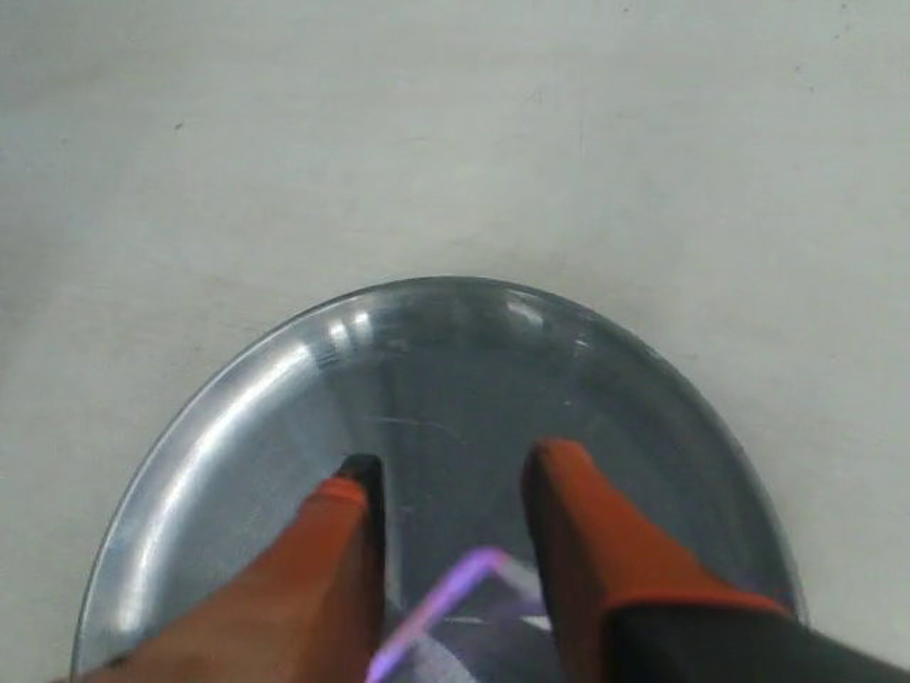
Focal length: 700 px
> Say whether the kinked stick is less than 4 inches from the pincer tips.
A) Yes
B) No
B) No
> In a straight line, how far is the plate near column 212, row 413 from the fingertips?
A) 8 inches
B) 13 inches
A) 8 inches
